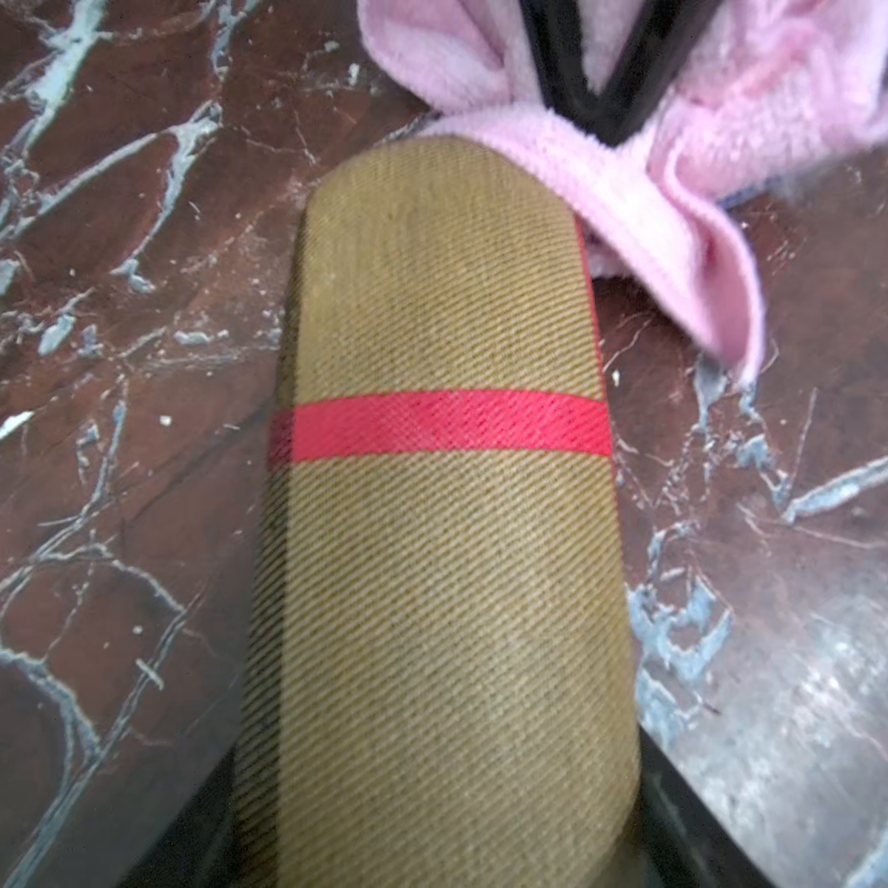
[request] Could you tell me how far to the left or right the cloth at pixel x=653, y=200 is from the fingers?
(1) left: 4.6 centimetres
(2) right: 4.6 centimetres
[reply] 2
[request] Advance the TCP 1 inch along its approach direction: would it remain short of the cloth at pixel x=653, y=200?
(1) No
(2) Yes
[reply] 2
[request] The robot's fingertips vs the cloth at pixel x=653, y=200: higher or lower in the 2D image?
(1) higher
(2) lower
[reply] 2
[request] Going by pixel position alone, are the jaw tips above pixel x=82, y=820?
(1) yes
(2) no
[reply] 1
